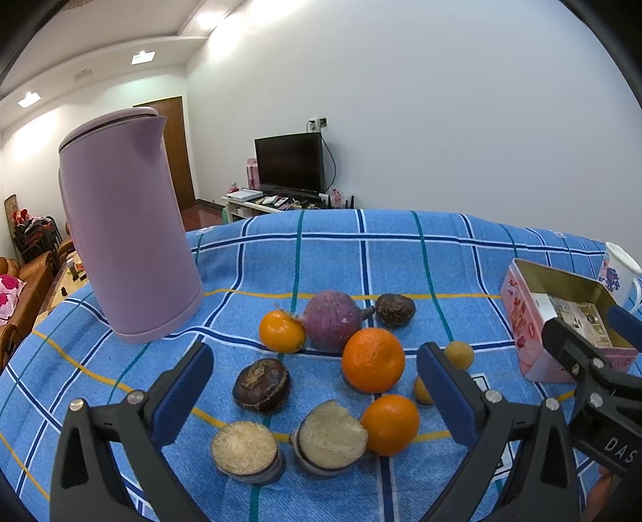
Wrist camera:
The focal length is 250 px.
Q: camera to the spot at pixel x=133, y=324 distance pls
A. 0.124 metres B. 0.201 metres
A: B. 0.201 metres
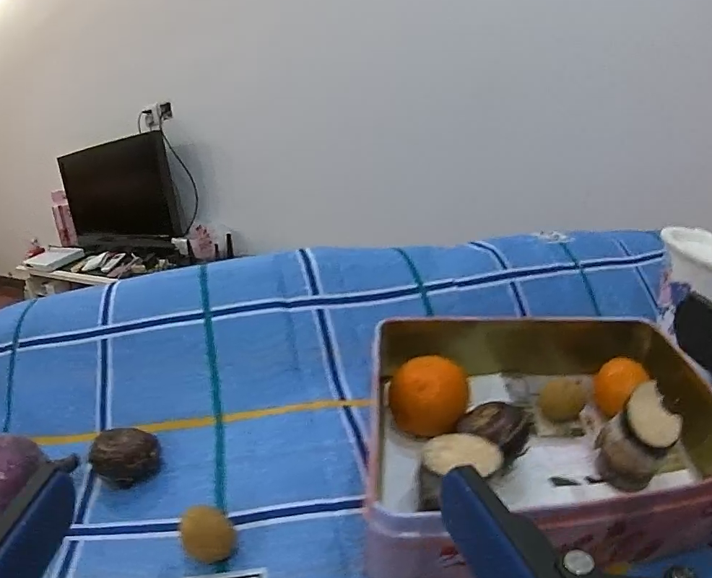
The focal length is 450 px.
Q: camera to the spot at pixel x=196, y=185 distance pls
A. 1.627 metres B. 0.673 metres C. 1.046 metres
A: A. 1.627 metres
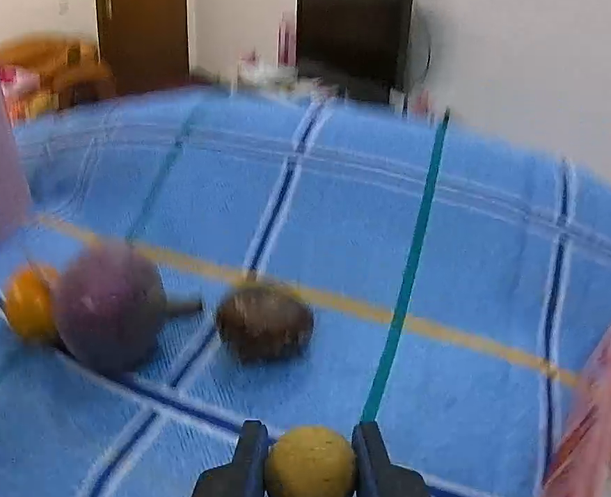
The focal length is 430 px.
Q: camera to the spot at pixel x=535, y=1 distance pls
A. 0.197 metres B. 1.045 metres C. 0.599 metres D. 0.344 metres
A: B. 1.045 metres
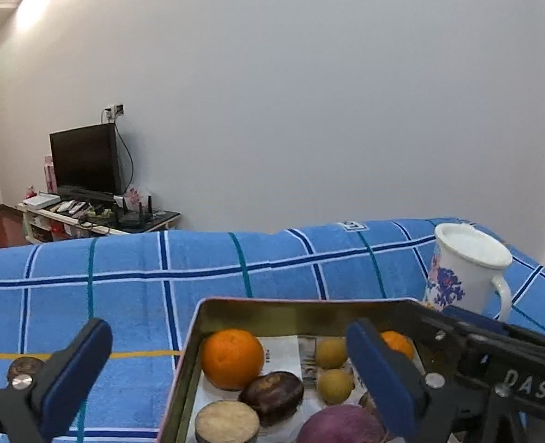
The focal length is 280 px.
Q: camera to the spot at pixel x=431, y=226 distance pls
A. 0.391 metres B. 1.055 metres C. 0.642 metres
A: A. 0.391 metres
